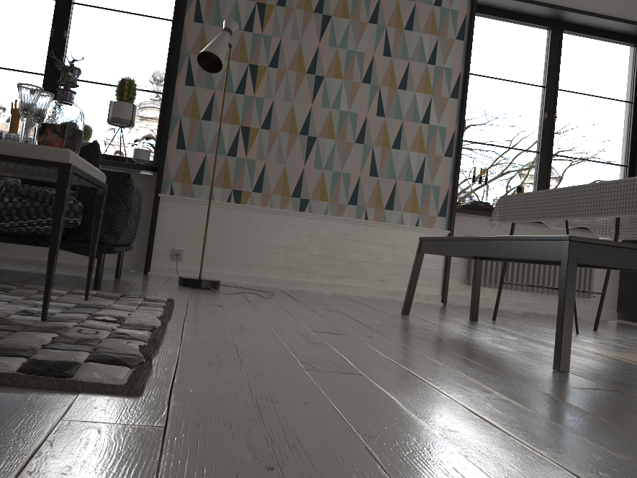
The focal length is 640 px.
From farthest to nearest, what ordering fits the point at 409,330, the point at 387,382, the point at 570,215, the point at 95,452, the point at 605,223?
the point at 605,223, the point at 570,215, the point at 409,330, the point at 387,382, the point at 95,452

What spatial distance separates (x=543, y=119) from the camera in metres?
5.51

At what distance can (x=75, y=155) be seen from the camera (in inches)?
73.8

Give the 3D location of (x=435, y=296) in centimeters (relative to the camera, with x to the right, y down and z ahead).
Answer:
(93, 45, 510)

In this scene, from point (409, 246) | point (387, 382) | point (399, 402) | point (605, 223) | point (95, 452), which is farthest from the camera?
point (409, 246)

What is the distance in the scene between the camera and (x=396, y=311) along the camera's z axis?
389 cm

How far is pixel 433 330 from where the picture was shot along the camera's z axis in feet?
9.79

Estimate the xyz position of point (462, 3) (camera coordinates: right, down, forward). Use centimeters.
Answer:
(119, -195, 517)

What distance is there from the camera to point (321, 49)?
4951mm

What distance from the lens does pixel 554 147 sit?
128 ft

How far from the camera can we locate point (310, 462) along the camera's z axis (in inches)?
36.5

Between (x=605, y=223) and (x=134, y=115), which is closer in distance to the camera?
(x=605, y=223)

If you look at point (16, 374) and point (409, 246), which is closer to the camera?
point (16, 374)

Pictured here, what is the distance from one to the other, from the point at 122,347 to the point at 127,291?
1.77 meters

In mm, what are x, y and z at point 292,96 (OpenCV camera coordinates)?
(-202, -1107, 4908)

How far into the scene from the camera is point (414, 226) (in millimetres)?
5089

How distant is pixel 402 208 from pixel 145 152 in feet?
6.65

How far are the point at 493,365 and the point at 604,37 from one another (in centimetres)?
464

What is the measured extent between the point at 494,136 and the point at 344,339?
125 ft

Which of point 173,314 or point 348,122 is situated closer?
point 173,314

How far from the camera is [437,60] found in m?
5.13

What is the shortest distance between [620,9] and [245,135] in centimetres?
348

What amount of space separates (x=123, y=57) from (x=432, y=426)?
1434 inches
